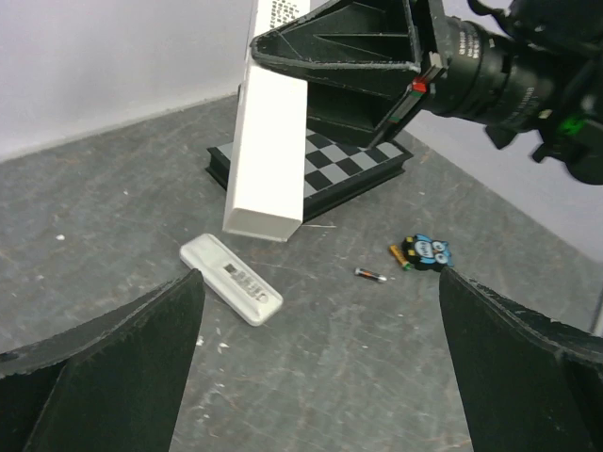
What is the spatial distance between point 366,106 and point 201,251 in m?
0.311

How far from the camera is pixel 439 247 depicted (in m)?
0.588

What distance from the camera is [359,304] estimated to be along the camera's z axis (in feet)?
1.667

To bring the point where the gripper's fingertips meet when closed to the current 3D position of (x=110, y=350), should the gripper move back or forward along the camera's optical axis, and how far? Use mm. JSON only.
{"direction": "back", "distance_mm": 63}

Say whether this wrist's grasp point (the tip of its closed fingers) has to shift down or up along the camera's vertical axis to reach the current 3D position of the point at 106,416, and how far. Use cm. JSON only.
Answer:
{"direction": "down", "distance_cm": 2.0}

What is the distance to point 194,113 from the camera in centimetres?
69.6

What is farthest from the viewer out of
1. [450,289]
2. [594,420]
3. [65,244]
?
[65,244]

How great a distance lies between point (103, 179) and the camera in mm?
548

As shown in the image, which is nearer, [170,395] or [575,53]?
[170,395]

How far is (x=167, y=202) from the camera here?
0.547 metres

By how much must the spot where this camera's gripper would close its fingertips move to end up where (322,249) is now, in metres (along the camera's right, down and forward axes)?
(0.023, 0.013, 0.408)

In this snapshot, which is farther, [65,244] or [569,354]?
[65,244]

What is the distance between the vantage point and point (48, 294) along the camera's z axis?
0.427 m

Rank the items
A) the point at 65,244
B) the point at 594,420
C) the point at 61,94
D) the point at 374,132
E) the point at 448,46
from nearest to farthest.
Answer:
the point at 594,420 < the point at 448,46 < the point at 374,132 < the point at 65,244 < the point at 61,94

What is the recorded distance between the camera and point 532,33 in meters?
0.225

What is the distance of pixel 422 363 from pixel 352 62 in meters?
0.386

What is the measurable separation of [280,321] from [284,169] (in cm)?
33.5

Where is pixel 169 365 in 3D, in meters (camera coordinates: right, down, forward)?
(-0.037, 0.040, 0.117)

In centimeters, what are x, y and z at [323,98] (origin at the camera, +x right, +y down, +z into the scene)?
(1.2, -7.0, 22.2)

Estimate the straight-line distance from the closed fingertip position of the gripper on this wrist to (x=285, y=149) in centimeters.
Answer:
5.4

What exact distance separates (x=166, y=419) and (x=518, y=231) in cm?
71.9

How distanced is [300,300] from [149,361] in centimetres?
39.3

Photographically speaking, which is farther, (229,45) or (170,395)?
(229,45)

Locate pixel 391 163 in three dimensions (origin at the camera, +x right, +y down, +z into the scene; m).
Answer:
(0.151, -0.104, 0.672)

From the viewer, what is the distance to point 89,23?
1.739 ft

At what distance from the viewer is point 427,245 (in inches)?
22.97

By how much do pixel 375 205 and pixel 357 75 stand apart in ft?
1.524
